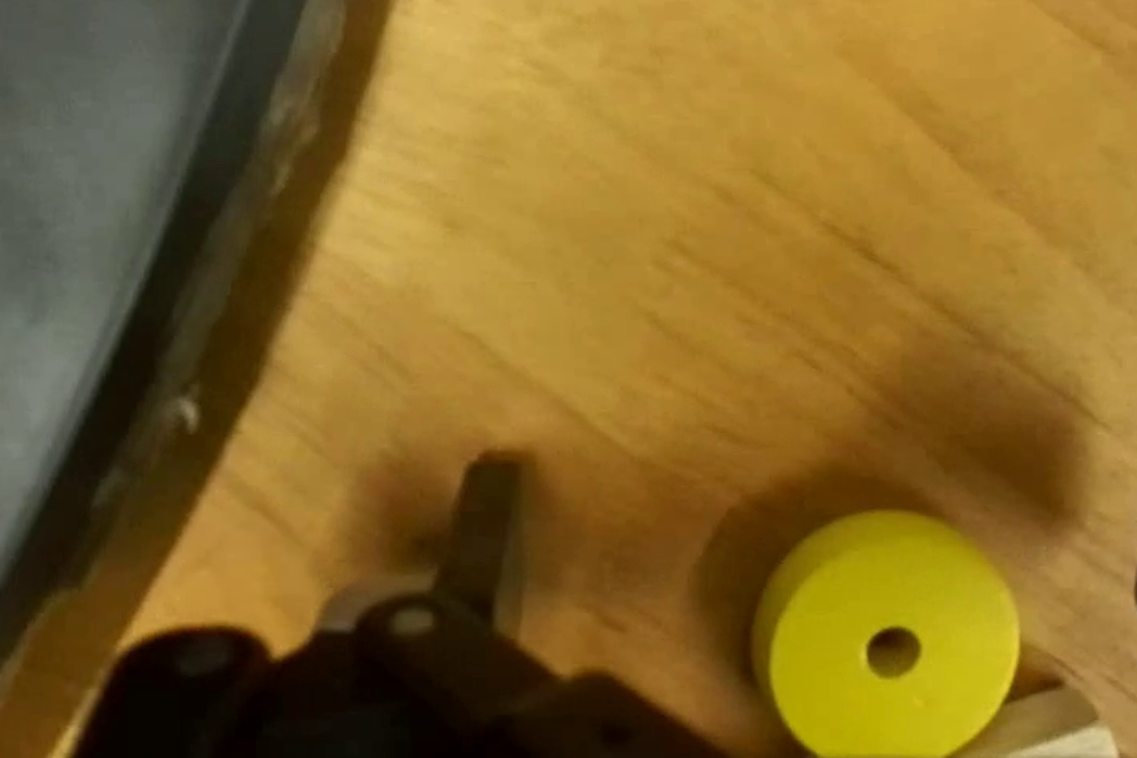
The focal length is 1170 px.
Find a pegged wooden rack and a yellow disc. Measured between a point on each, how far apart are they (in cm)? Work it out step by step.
Pegged wooden rack: at (1045, 730), depth ≈ 16.9 cm
Yellow disc: at (844, 655), depth ≈ 16.2 cm
Gap across the image ≈ 3.3 cm
Depth gap = 16.9 - 16.2 = 0.7 cm
Distance = √(gap across the image² + depth gap²) = √(3.3² + 0.7²) = 3.4 cm
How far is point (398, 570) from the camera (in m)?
0.164
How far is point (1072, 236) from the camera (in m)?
0.162
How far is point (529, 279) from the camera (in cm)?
15.7
